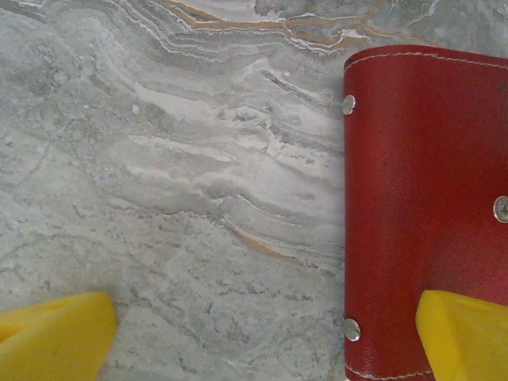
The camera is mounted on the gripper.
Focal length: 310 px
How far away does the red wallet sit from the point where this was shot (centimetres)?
~9.6 cm
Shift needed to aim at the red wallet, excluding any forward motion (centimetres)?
5.0 cm to the right, 5.4 cm up
